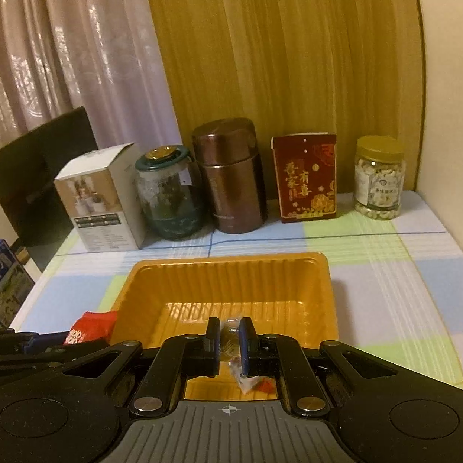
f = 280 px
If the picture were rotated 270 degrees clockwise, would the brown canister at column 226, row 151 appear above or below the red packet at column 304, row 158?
below

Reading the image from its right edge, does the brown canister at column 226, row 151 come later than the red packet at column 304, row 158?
yes

